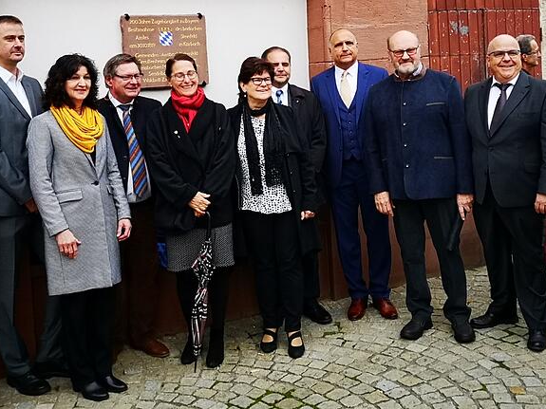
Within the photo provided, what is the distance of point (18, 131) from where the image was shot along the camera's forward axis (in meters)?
4.53

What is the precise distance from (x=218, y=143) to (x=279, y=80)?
90 centimetres

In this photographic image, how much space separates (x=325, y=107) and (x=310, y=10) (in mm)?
1008

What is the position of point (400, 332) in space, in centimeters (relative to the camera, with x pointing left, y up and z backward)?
(-90, -91, -538)

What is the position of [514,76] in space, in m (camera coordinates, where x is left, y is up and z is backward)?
(-1.56, 0.83, -4.93)

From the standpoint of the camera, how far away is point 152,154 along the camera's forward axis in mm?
4699

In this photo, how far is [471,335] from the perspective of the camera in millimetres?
5165

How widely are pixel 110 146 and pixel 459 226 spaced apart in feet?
7.85

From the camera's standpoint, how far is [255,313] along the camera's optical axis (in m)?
6.04

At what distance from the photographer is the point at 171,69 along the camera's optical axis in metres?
4.78

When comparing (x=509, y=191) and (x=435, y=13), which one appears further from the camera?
(x=435, y=13)

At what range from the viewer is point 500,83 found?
4994 millimetres

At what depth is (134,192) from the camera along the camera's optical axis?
489 centimetres

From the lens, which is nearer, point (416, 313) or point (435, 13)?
point (416, 313)

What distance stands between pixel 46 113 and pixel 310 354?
2346 millimetres

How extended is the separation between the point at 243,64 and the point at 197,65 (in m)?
0.92

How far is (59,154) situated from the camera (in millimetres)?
4318

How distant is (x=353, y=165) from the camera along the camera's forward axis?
564 cm

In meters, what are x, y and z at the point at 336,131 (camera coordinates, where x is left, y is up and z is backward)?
(-0.47, 0.54, -5.59)

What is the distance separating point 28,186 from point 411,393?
2.59 meters
